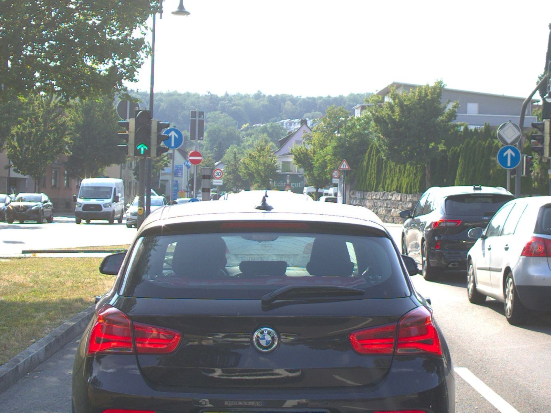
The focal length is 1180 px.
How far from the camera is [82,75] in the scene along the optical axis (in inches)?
672

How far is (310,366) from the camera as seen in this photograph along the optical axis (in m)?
4.84

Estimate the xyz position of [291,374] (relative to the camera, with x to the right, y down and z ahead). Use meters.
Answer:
(0.07, 0.69, 4.87)

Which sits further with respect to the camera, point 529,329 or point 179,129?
point 179,129

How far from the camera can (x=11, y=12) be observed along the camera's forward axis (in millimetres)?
14869

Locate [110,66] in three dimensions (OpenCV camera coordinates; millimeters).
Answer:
(-2513, -2119, 17922)

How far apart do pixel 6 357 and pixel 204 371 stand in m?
5.22

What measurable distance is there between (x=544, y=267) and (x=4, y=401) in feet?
21.8

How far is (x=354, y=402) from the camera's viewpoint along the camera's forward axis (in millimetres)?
4847

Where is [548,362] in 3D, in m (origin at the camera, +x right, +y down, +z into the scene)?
(2.44, 1.39, 10.57)

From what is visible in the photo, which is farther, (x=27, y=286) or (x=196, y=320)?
(x=27, y=286)

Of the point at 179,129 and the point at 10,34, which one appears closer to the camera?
the point at 10,34

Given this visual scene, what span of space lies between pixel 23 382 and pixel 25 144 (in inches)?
2717

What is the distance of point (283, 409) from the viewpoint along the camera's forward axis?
4799 mm

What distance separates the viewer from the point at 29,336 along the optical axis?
35.8ft

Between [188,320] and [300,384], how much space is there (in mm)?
530

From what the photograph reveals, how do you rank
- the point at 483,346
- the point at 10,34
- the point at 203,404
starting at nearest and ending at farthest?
the point at 203,404 → the point at 483,346 → the point at 10,34

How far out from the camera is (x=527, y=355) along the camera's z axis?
36.2ft

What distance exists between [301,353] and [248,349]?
8.6 inches

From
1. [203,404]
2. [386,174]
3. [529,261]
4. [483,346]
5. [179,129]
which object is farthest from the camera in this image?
[386,174]

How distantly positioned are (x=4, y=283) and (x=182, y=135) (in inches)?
628

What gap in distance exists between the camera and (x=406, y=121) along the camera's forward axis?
61.4 meters

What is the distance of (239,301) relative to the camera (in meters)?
4.96
